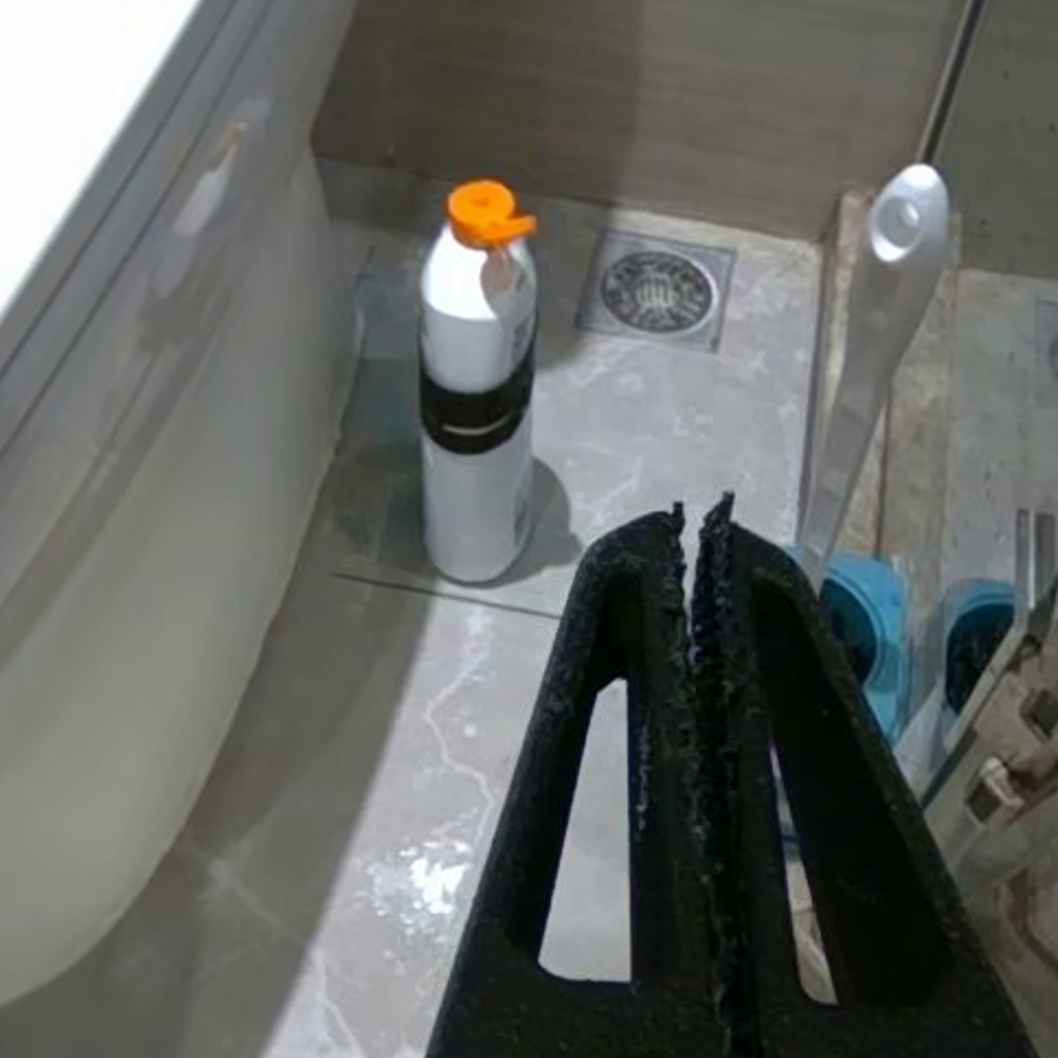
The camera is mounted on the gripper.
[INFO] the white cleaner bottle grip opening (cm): 5
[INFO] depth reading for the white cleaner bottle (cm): 65
